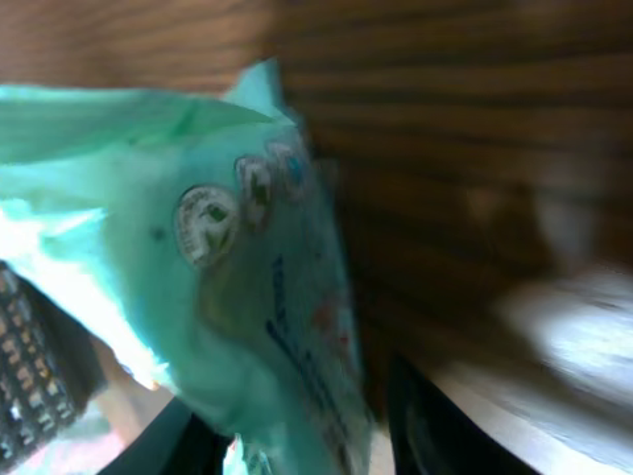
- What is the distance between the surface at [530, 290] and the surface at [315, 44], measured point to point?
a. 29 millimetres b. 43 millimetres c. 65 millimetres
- c
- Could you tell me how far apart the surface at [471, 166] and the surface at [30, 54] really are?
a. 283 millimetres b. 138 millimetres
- a
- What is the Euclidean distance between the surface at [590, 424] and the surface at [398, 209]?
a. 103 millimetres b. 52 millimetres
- b
